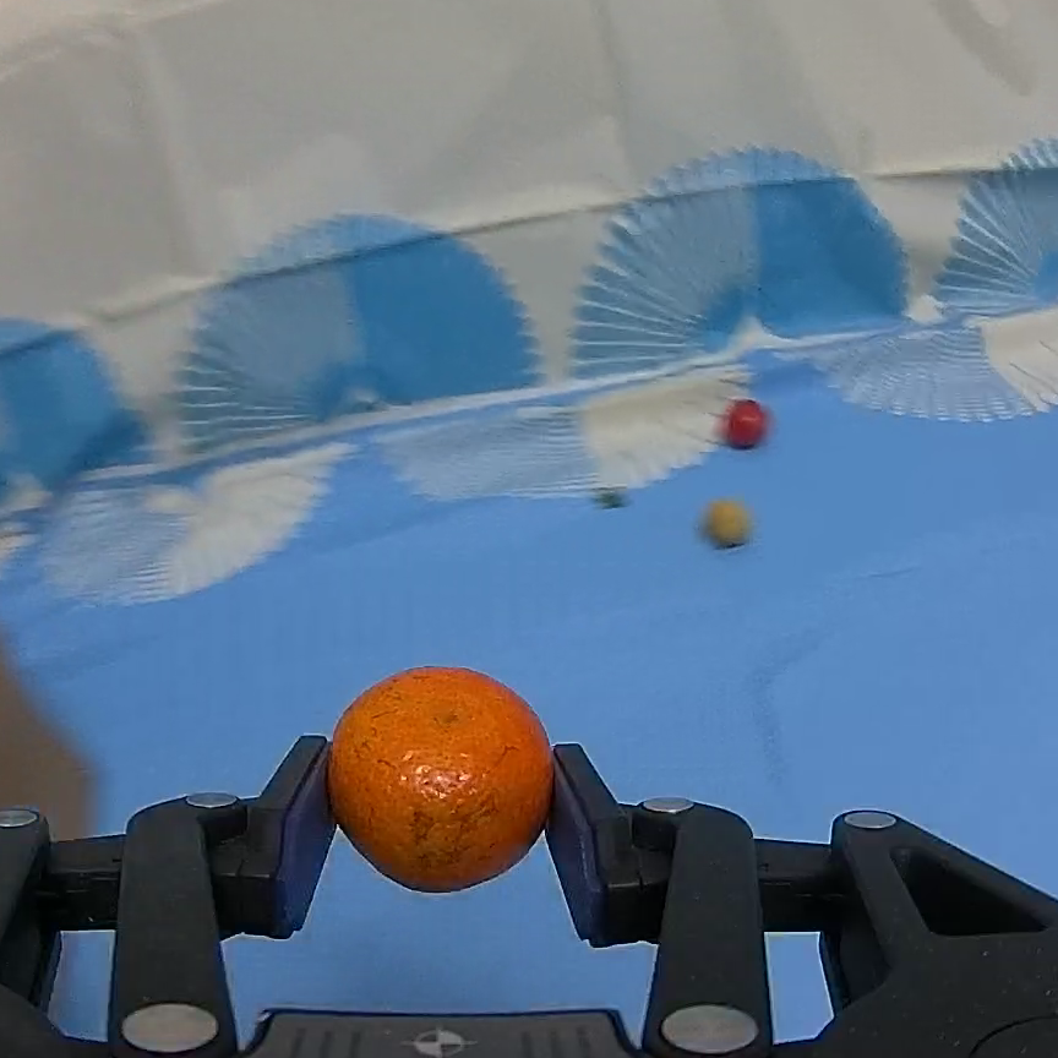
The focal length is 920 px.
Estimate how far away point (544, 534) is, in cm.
55.0
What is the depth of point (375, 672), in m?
0.496
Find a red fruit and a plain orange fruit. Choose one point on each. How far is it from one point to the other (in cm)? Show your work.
Red fruit: pixel (746, 420), depth ≈ 55.7 cm
Plain orange fruit: pixel (440, 763), depth ≈ 12.2 cm
Offset across the image ≈ 22.2 cm
Depth offset = 55.7 - 12.2 = 43.5 cm
Total distance = √(offset across the image² + depth offset²) = √(22.2² + 43.5²) = 48.8 cm
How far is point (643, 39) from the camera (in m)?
0.560
